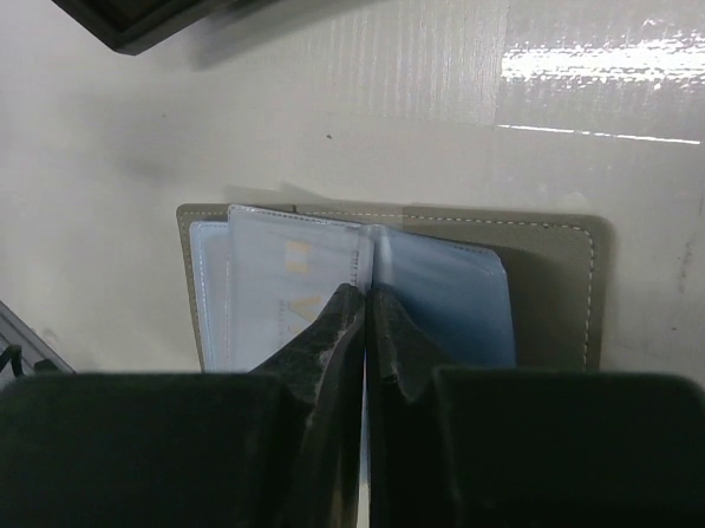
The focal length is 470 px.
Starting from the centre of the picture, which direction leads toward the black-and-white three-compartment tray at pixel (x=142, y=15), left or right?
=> left
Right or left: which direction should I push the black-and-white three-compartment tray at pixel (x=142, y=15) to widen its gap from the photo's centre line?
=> left
